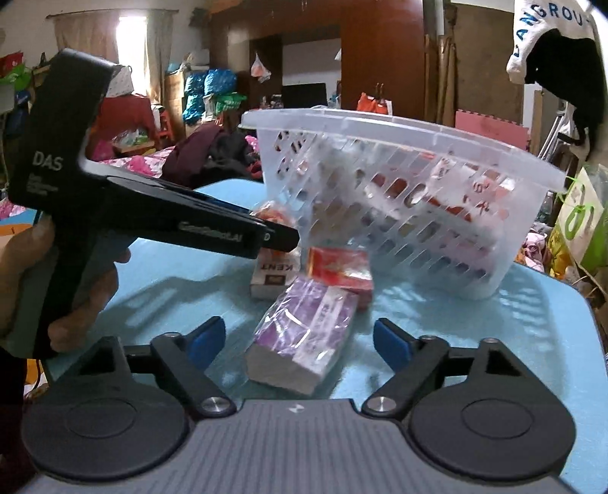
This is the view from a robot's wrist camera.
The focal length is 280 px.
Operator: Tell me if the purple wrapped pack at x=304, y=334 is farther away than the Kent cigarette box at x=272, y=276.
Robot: No
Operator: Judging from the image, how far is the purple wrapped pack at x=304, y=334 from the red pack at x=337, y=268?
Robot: Between the purple wrapped pack at x=304, y=334 and the red pack at x=337, y=268, the distance is 3.4 inches.
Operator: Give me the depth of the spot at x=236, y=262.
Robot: The camera sees the spot at x=236, y=262 at a depth of 9.8 inches.
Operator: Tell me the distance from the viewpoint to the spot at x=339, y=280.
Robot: The camera sees the spot at x=339, y=280 at a depth of 7.5 inches.
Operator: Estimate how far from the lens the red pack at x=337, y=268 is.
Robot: The range from the camera to the red pack at x=337, y=268 is 8.0 inches.
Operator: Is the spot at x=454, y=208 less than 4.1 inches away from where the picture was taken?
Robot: No
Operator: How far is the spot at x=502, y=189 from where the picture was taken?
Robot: As far as I can tell, the spot at x=502, y=189 is 6.1 inches from the camera.
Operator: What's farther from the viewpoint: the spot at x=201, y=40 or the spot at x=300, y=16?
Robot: Of the pair the spot at x=201, y=40 and the spot at x=300, y=16, the one farther out is the spot at x=201, y=40.
